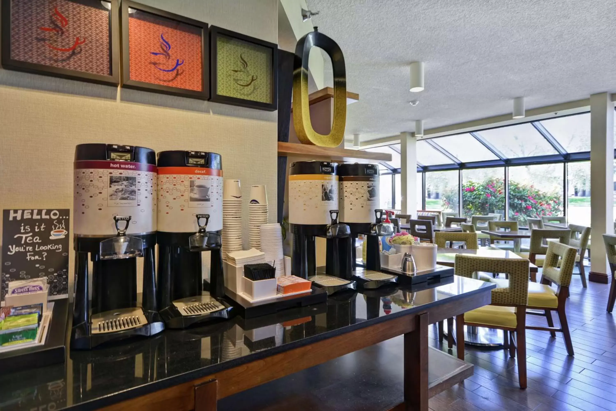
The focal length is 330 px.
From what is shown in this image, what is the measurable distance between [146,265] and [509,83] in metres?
4.72

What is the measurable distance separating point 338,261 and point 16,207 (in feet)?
3.39

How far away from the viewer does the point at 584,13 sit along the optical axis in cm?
256

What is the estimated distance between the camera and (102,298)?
86 centimetres

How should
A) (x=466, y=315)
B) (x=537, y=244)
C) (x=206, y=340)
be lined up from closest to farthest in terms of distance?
(x=206, y=340), (x=466, y=315), (x=537, y=244)

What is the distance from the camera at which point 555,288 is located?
10.8 feet

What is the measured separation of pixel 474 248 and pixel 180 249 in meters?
3.20

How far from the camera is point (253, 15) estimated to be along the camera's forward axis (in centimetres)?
134

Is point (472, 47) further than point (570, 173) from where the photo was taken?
No

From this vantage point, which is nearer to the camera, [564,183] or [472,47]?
[472,47]

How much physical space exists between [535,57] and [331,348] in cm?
385

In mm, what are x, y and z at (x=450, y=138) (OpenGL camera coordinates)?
(3104, 1454, -7215)

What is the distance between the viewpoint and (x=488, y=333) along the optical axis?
3008 millimetres

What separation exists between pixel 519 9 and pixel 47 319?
327cm

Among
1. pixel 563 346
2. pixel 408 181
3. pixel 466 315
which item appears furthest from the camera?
pixel 408 181

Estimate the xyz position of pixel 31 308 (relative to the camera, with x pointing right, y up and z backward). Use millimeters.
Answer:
(-642, -238, -768)

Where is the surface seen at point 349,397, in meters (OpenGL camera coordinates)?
(0.13, -0.60, -1.04)

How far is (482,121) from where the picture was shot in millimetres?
6062

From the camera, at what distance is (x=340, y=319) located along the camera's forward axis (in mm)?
937

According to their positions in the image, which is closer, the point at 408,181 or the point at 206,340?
the point at 206,340

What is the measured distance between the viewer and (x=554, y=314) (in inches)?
134

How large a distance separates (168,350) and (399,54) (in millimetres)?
3366

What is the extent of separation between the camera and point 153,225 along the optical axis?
2.90 ft
